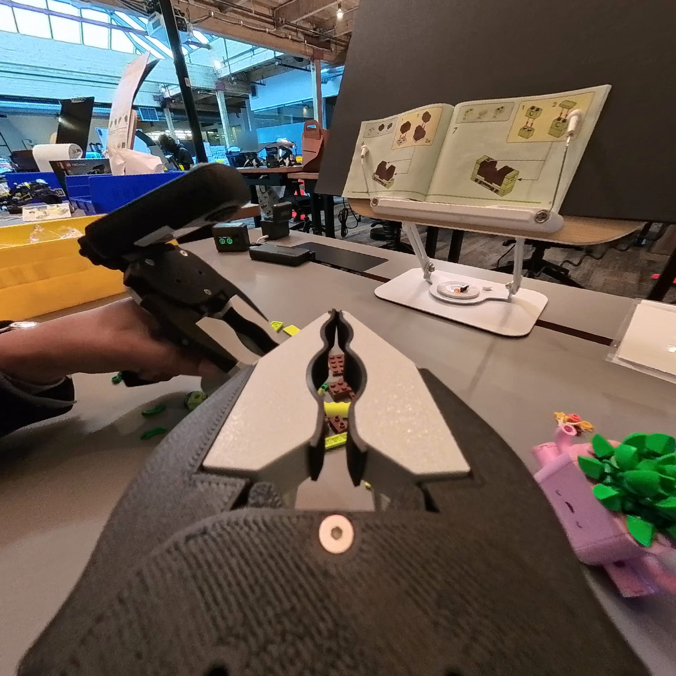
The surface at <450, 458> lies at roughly 2.6 in from the camera.
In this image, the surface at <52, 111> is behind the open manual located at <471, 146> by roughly 174.6 in.
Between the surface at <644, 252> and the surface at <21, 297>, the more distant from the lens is the surface at <644, 252>.
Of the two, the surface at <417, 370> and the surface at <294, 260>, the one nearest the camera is the surface at <417, 370>.
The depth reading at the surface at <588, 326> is 14.3 in.
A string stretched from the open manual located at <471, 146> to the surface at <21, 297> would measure 24.5 in.
